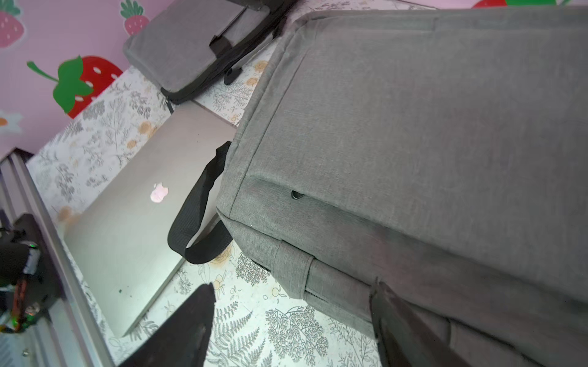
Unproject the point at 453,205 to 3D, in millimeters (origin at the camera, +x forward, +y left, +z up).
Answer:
(164, -130, -19)

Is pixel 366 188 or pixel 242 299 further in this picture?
pixel 242 299

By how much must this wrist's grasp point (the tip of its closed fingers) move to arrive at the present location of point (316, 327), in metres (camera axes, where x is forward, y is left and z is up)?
(0.136, -0.029, -0.103)

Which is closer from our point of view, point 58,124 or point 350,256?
point 350,256

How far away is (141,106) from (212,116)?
7.78 inches

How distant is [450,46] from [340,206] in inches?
7.94

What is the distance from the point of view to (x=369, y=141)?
0.645 feet

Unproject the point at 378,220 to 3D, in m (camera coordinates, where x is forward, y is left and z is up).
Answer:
(0.173, -0.074, -0.032)

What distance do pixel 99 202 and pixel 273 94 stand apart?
35.7 centimetres

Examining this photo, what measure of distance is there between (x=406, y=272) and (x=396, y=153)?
0.09 meters

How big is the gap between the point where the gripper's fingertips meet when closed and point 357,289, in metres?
0.09

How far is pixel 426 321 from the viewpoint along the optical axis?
0.15 metres

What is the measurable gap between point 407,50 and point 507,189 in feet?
0.53

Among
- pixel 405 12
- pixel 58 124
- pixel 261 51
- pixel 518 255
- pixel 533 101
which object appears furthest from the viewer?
pixel 58 124

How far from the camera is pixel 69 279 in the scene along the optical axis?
32.5 centimetres

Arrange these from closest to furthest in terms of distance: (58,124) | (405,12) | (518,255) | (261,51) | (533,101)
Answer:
(518,255), (533,101), (405,12), (261,51), (58,124)

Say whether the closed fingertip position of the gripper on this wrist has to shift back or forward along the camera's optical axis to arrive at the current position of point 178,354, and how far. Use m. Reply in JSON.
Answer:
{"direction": "back", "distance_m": 0.027}

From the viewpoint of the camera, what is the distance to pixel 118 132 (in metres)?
0.43

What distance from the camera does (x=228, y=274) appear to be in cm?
27.5

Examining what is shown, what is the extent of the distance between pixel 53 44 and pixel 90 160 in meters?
0.27

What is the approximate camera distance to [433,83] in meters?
0.20

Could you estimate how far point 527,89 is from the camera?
0.18m

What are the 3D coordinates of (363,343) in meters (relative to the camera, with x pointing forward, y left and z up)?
(0.218, -0.077, -0.161)

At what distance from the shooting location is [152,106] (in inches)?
17.36

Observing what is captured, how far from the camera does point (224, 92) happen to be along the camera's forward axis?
16.06 inches

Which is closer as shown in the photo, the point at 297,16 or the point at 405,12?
the point at 405,12

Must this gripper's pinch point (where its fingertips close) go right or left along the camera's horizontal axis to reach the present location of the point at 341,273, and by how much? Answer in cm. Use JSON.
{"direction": "right", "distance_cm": 4.1}
